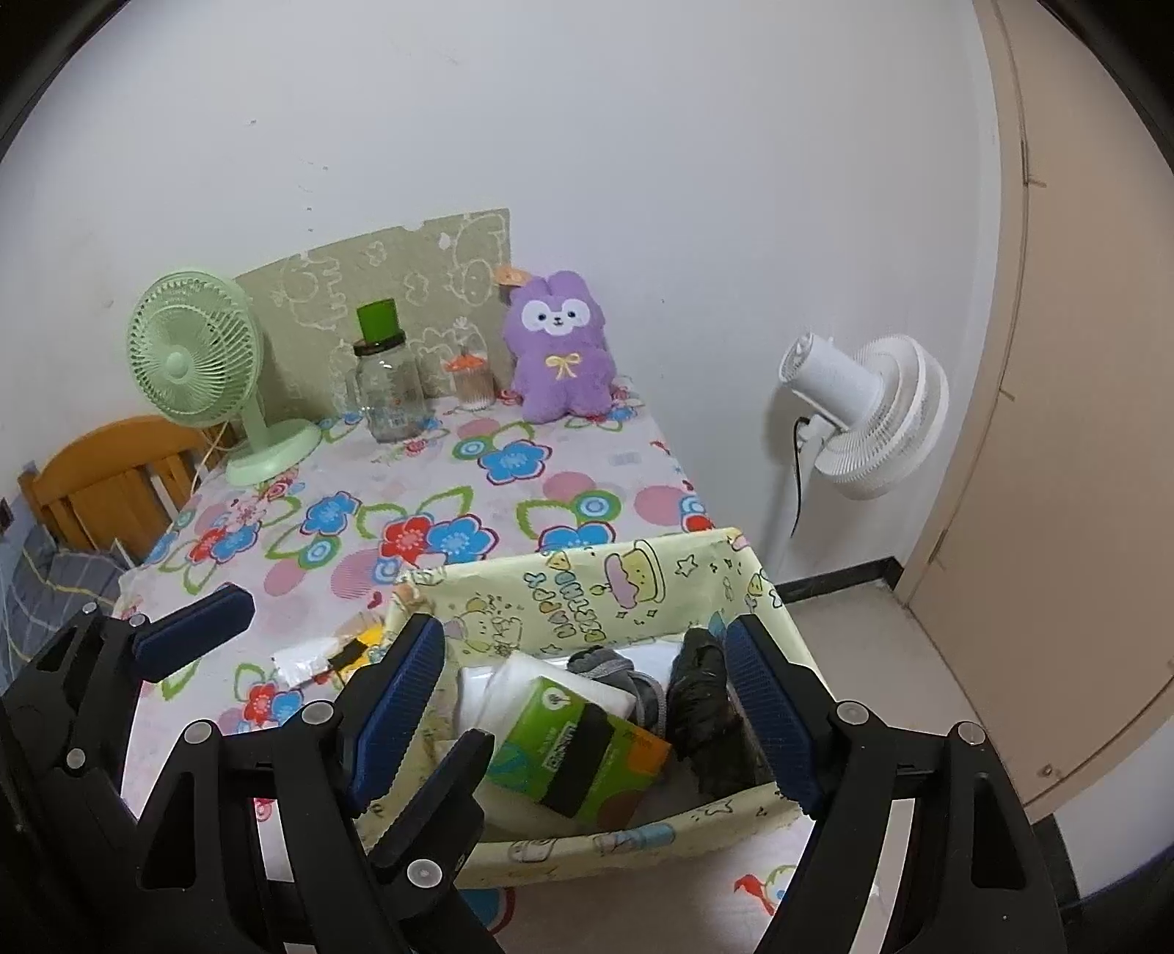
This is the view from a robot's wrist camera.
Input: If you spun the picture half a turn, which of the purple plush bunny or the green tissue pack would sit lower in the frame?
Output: The purple plush bunny.
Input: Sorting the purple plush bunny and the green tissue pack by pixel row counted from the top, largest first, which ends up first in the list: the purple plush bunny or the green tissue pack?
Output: The green tissue pack.
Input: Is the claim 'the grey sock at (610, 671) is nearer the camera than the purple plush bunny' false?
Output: No.
